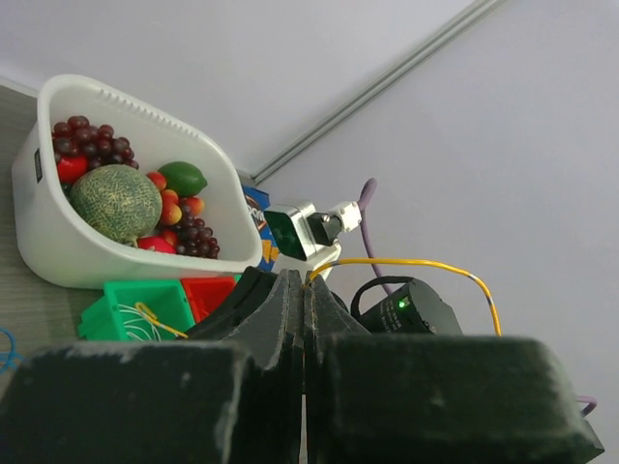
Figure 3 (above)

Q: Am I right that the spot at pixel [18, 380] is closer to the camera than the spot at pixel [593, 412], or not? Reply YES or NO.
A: YES
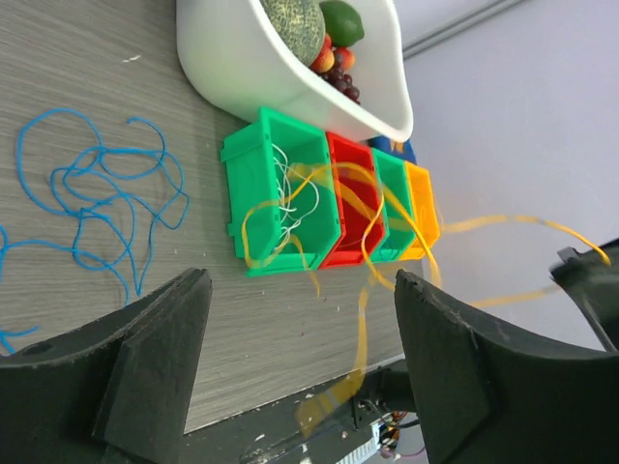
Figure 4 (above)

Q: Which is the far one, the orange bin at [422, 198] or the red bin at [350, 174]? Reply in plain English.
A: The orange bin, I'd say.
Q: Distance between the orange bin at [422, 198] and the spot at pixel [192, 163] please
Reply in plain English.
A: Best guess: 0.507 meters.
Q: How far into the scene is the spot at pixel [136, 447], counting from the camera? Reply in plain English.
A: I'd say 0.085 meters.
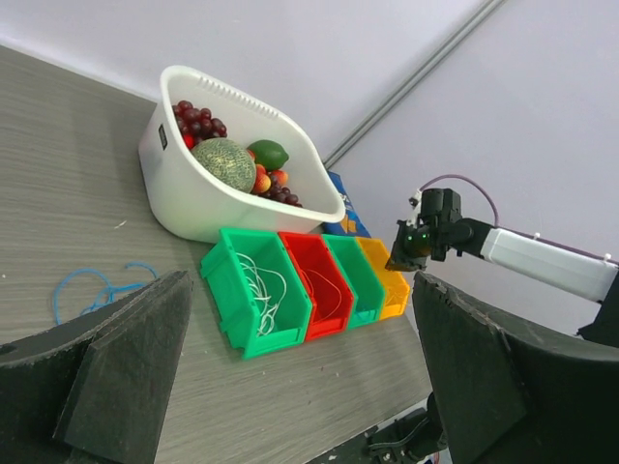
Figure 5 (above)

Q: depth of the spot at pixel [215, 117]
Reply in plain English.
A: Looks like 0.703 meters.
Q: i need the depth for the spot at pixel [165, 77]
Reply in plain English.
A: Roughly 0.559 meters from the viewpoint.
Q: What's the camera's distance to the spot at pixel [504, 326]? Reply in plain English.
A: The depth is 0.089 meters.
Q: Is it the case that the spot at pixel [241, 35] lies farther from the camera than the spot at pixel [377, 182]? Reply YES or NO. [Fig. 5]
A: NO
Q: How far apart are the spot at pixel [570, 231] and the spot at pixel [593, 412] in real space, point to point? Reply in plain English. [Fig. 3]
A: ~0.338 meters
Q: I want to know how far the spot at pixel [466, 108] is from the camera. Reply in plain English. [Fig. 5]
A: 0.960 meters, roughly.
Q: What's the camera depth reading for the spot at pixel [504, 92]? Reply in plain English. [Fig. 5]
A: The camera is 0.906 meters from the spot at pixel [504, 92].
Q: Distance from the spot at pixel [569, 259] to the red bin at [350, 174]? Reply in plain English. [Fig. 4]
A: 0.428 meters
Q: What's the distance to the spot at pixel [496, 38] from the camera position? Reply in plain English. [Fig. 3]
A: Roughly 0.868 meters from the viewpoint.
